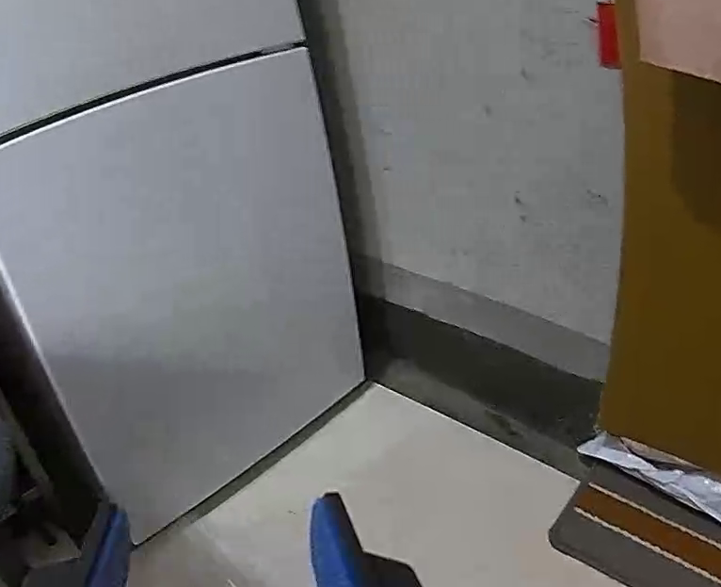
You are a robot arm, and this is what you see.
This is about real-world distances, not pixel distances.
Measure the straight-line distance from the spot at pixel x=405, y=168 to the spot at pixel x=433, y=11. Reply in plain English.
Going straight from the spot at pixel x=405, y=168 to the spot at pixel x=433, y=11 covers 0.255 m.
Need depth of the spot at pixel x=44, y=10 from the camera. Reply in plain English.
As far as I can tell, the spot at pixel x=44, y=10 is 0.494 m from the camera.
distance camera the spot at pixel x=529, y=419
Reply in plain English.
The spot at pixel x=529, y=419 sits 0.934 m from the camera.
